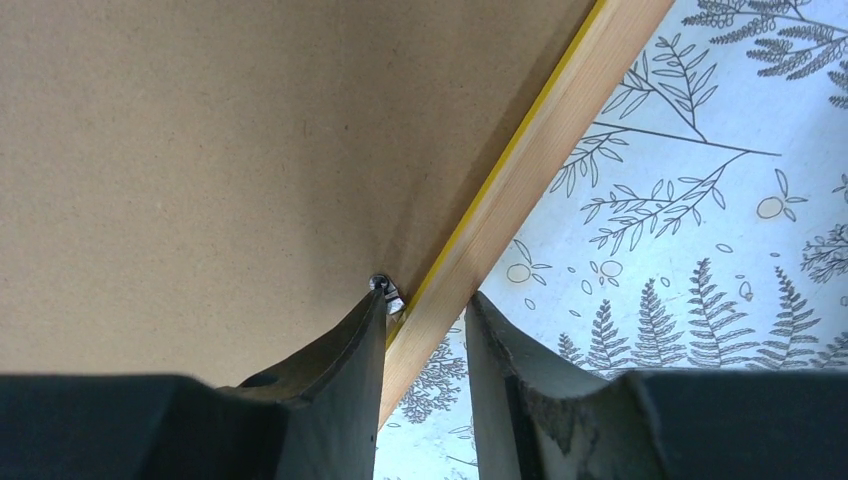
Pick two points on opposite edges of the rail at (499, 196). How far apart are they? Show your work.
Real size ≈ 1.7 cm
Edge pixels: (483, 185), (527, 215)
Size in pixels = √((527 - 483)² + (215 - 185)²) = 53 px
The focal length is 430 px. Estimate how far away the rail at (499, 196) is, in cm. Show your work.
Distance from the camera = focal length · real size / size in pixels = 430 · 1.7 / 53 = 13.8 cm
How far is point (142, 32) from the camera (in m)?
0.117
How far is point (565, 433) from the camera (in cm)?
3.1
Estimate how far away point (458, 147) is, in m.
0.132
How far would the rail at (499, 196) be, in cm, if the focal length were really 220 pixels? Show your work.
Distance from the camera = focal length · real size / size in pixels = 220 · 1.7 / 53 = 7.1 cm
